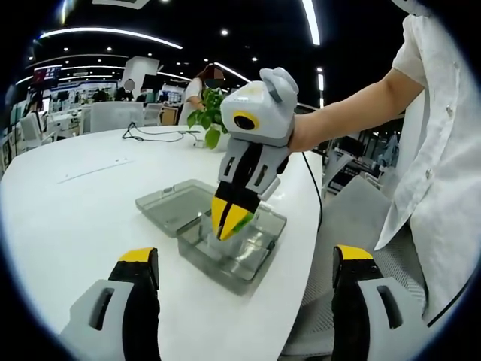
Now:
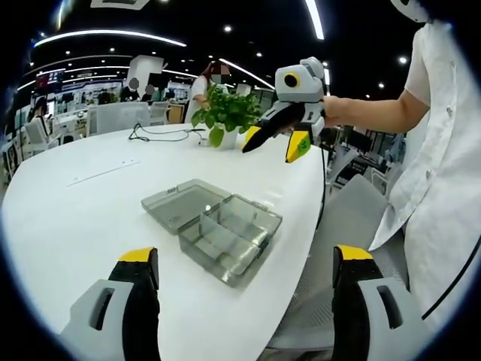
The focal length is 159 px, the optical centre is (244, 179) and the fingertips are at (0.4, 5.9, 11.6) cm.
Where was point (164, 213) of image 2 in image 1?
[161, 214]
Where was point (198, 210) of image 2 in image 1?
[197, 211]
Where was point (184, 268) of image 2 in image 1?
[183, 272]
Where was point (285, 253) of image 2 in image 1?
[291, 256]
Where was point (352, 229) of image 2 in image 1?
[355, 230]
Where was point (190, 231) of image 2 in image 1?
[190, 233]
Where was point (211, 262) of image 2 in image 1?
[214, 266]
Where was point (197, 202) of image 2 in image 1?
[195, 203]
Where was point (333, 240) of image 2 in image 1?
[335, 241]
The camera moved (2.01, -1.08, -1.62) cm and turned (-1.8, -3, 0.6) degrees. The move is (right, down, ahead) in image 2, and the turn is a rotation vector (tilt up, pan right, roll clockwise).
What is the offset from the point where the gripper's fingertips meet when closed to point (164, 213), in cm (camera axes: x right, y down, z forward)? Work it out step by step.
Same point in image 1: (161, 214)
Lens distortion: too large to triangulate
Depth: about 25.8 cm
Right of the camera: about -14.4 cm
Down from the camera: about 6.3 cm
Offset = (right, down, depth) - fingertips = (-14.4, 6.3, 25.8) - (0.4, 5.9, 11.6) = (-14.8, 0.4, 14.2) cm
Would the fingertips close on that exact spot? no
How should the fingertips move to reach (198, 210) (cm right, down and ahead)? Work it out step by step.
Same point in image 1: (197, 211)
Lens distortion: small
Corrected for the turn = (197, 211) rotated by (1.8, 3, -0.6) degrees = (206, 206)
Disparity in x = 206 - 198 = 8 px, too small to triangulate
Depth: about 29.4 cm
Right of the camera: about -8.8 cm
Down from the camera: about 5.9 cm
Offset = (right, down, depth) - fingertips = (-8.8, 5.9, 29.4) - (0.4, 5.9, 11.6) = (-9.2, 0.0, 17.8) cm
Would the fingertips close on that exact spot? no
